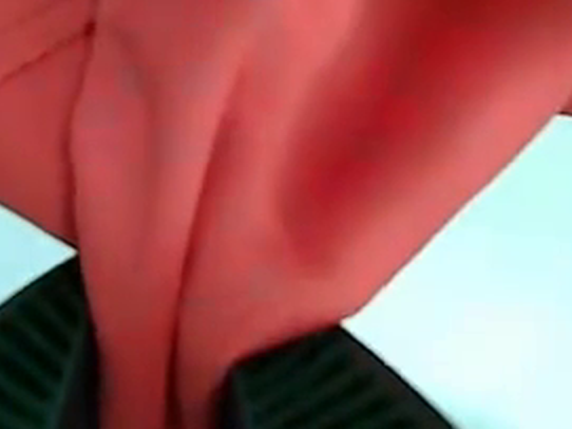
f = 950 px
> From the camera's point of view, how much farther is the spot at pixel (530, 362) than the spot at pixel (178, 379)?
0.139 m
> What is the distance between the camera and the spot at pixel (72, 394)?
0.106 m
> What's the range from the camera to the spot at pixel (60, 358)?
0.108 m
> Is the spot at pixel (281, 322) more distant from the camera than 0.3 m? Write 1 for yes and 0 for no.
0
> Measure the straight-line distance from the spot at pixel (60, 358) to the spot at pixel (220, 413).
0.023 m
